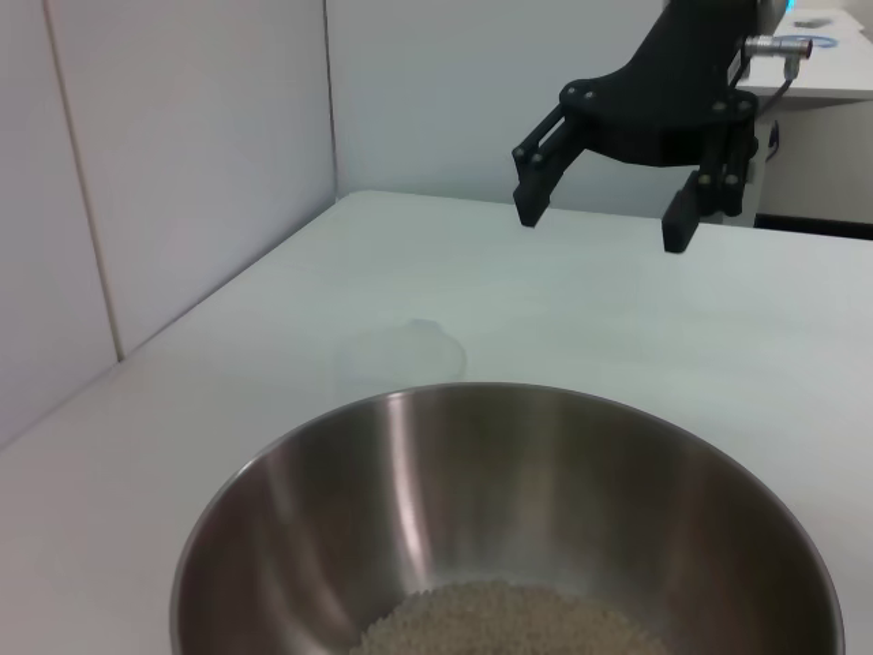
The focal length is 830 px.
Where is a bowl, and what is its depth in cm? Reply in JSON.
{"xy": [409, 520], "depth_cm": 38.4}
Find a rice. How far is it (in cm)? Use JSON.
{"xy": [506, 621], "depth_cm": 37.1}
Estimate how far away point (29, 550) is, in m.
0.424
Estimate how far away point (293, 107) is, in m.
0.794
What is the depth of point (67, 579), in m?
0.406
